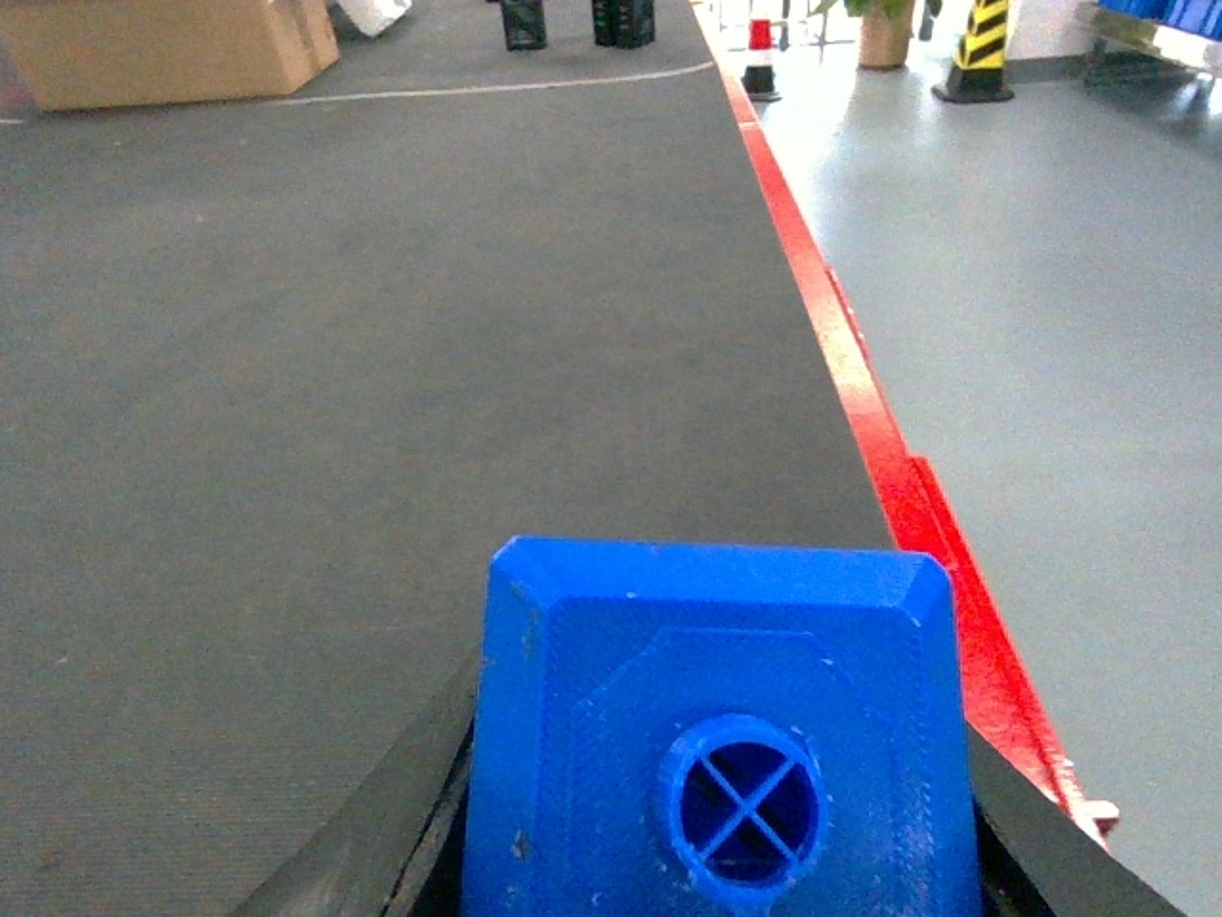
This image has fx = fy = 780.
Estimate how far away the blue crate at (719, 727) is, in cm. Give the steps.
Real size ≈ 4.3 cm
Edges: (476, 727), (965, 727)
Size in pixels = 965 − 476 = 489 px
Depth = focal length × real size ÷ size in pixels = 780 × 4.3 ÷ 489 = 6.9 cm
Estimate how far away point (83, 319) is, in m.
0.708
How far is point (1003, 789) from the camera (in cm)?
7.0
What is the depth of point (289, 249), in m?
0.807
